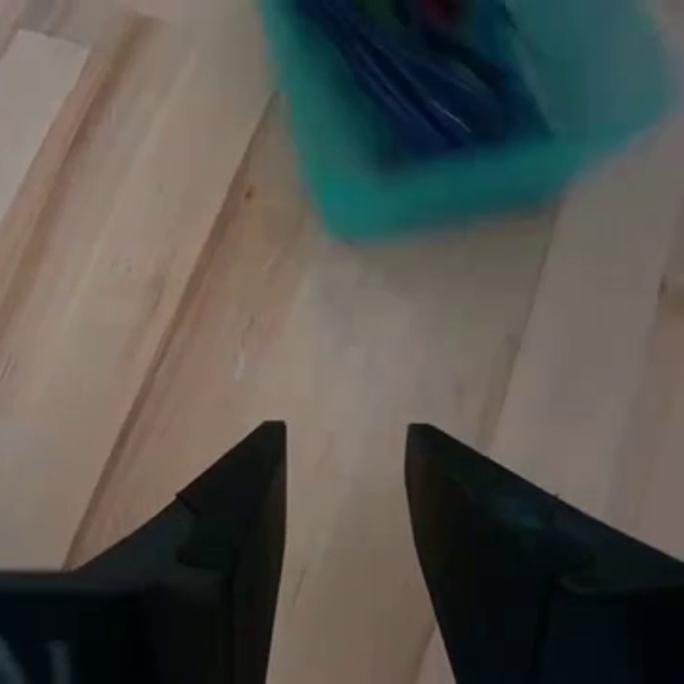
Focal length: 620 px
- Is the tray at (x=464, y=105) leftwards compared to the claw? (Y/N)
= N
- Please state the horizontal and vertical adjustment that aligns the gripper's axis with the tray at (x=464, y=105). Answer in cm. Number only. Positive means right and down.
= 6.5, -6.3
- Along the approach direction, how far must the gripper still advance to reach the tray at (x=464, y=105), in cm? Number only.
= 19.9
